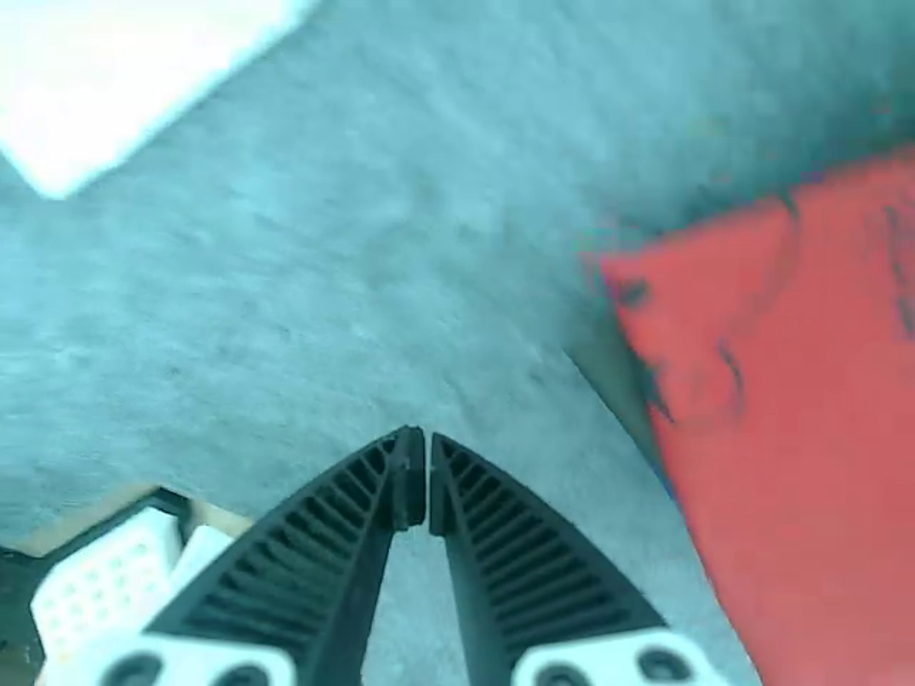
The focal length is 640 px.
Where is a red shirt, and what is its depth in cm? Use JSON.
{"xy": [801, 415], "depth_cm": 19.1}
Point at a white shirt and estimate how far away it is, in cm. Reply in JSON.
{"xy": [116, 73], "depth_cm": 20.0}
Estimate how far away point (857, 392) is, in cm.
18.9
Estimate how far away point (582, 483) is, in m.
0.26
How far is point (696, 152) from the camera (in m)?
0.22
